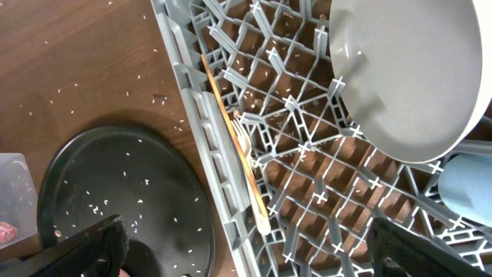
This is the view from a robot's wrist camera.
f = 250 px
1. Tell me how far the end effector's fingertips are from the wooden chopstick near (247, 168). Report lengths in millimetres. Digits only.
238
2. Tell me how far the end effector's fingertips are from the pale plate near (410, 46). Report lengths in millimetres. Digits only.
206
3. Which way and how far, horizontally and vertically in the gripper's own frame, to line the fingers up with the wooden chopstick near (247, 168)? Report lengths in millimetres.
3 to the right and 104 down
